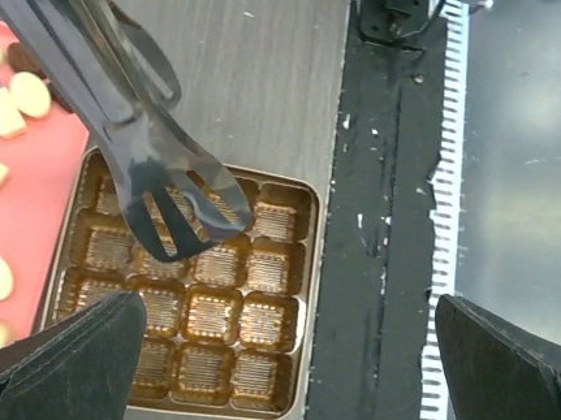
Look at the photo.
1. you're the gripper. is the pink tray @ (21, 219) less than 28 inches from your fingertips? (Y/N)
Y
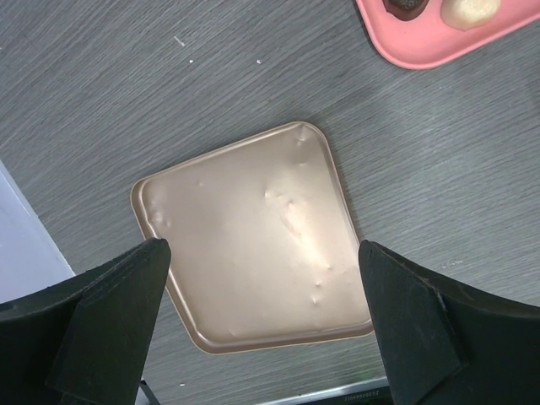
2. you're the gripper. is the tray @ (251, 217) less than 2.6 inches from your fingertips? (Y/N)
N
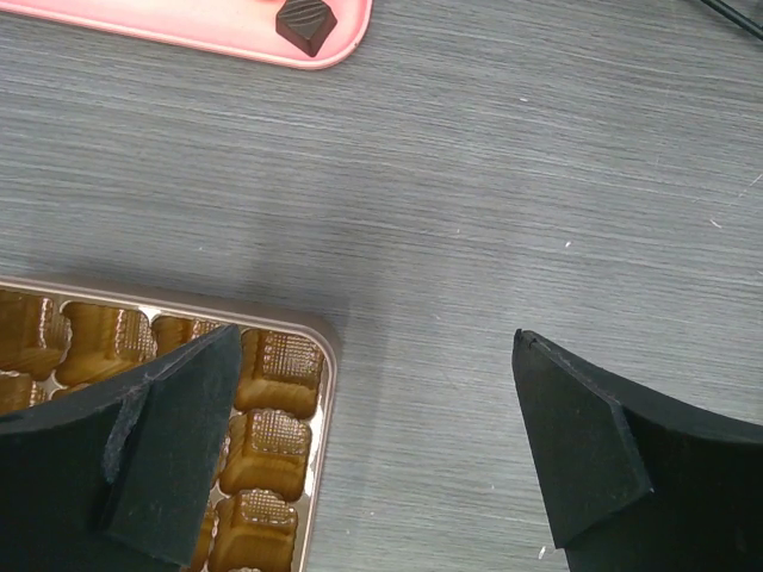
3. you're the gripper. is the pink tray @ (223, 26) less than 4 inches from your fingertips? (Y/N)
N
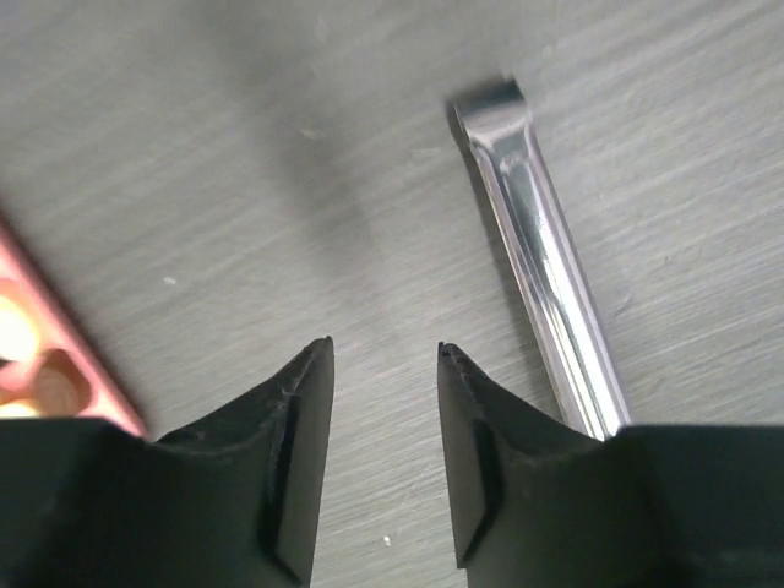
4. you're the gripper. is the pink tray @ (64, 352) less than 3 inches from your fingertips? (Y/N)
N
